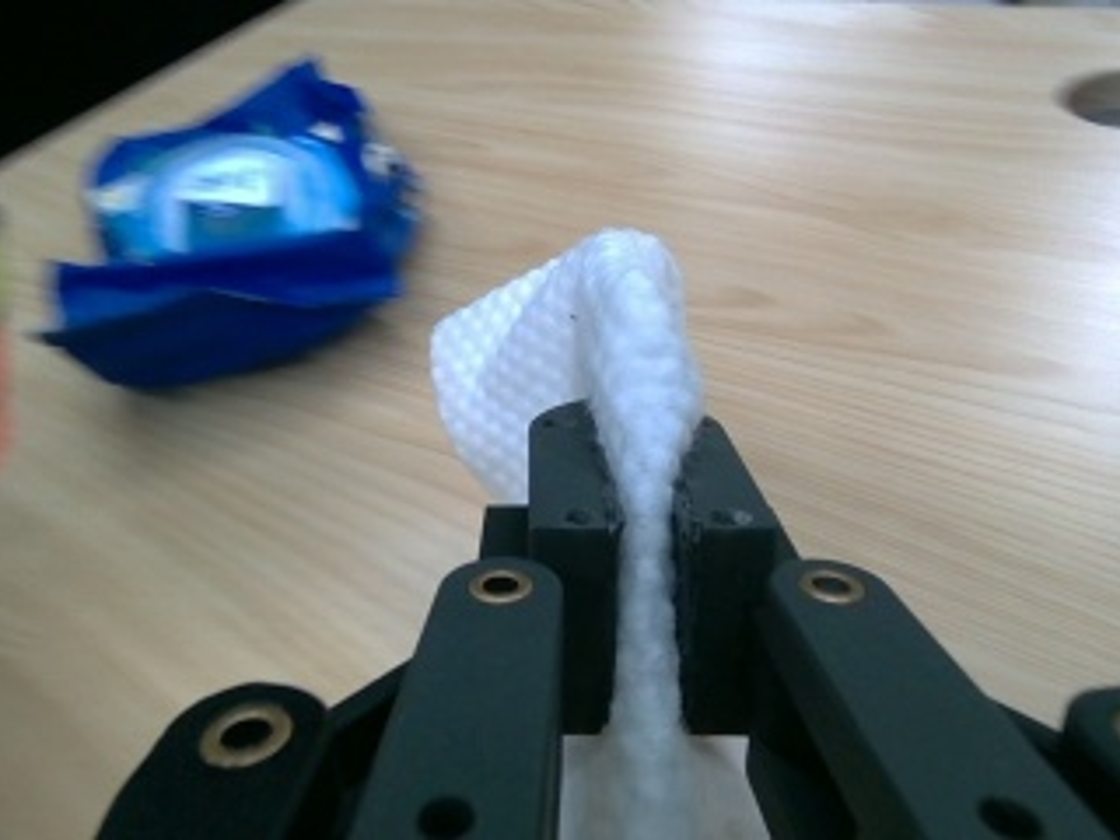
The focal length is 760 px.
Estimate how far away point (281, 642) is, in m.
0.197
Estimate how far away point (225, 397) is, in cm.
27.0
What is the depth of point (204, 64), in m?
0.524
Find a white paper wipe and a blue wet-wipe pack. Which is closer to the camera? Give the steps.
White paper wipe: pixel (607, 351), depth: about 10.8 cm
Blue wet-wipe pack: pixel (253, 204), depth: about 28.9 cm
Compare the depths: 10.8 < 28.9
Closer: white paper wipe
